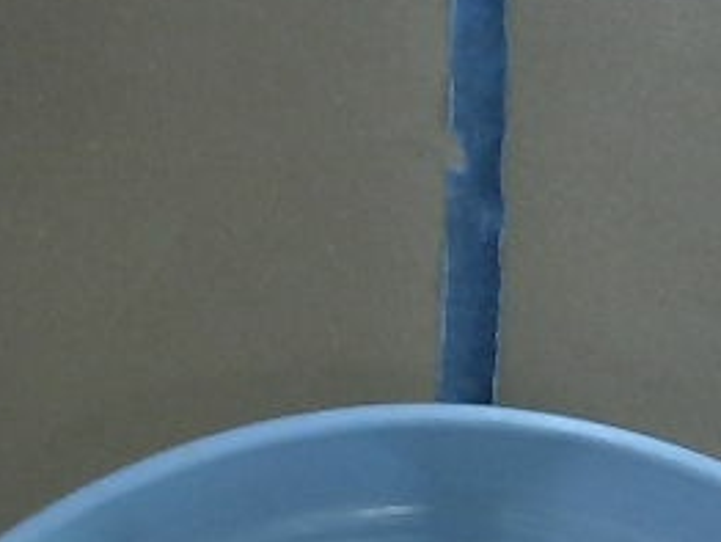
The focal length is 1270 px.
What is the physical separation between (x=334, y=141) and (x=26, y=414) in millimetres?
66

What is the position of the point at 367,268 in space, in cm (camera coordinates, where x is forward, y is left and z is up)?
(20.4, -0.1, 0.0)

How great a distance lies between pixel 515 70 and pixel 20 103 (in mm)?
82

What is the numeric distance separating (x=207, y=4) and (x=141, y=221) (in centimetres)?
4.0

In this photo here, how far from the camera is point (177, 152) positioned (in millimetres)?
207

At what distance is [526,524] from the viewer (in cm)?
18.0

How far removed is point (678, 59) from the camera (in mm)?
219

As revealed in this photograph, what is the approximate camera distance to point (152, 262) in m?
0.202

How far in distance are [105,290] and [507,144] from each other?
69 millimetres

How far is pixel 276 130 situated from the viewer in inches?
8.26

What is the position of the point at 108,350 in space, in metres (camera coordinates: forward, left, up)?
(0.197, 0.039, -0.012)

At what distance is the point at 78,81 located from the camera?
0.688 ft

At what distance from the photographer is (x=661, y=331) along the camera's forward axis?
20.5cm

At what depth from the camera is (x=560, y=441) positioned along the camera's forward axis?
173mm

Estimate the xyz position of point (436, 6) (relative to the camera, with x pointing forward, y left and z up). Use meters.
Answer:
(0.219, -0.012, 0.044)

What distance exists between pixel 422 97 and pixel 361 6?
0.019m

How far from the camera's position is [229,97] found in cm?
21.1
